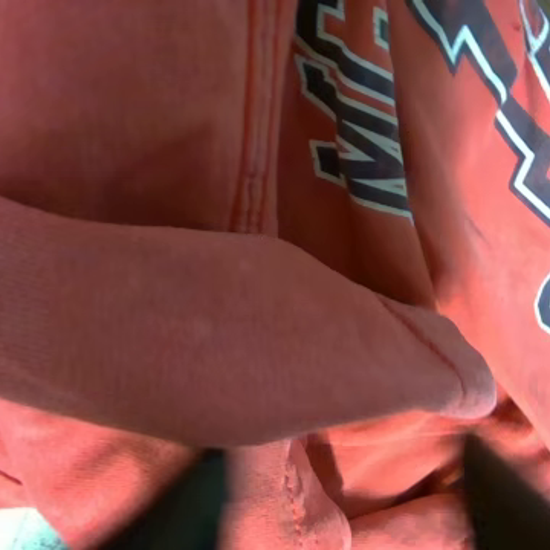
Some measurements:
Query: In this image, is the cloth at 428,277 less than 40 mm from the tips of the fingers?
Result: no
